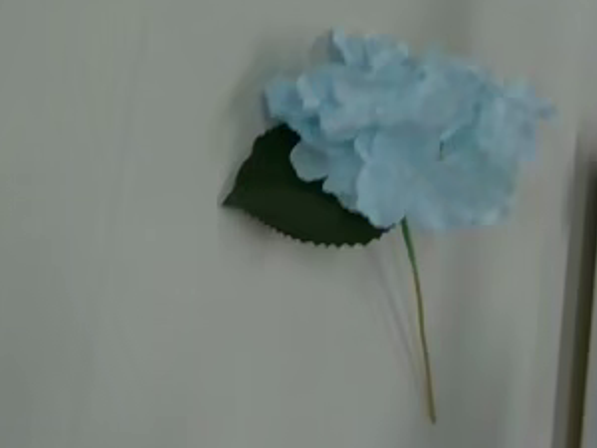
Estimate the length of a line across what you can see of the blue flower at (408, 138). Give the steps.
Actual size ≈ 15.1 cm
Opposite edges: (270, 83), (516, 181)
Size in pixels = √((516 − 270)² + (181 − 83)²) = 265 px
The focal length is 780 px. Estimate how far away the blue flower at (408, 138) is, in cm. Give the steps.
Depth = focal length × actual size ÷ size in pixels = 780 × 15.1 ÷ 265 = 44.4 cm
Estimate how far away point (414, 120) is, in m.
0.414
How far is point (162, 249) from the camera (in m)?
0.407
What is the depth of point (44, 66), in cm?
36.4
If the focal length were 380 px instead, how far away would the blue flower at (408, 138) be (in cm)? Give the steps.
Depth = focal length × actual size ÷ size in pixels = 380 × 15.1 ÷ 265 = 21.7 cm
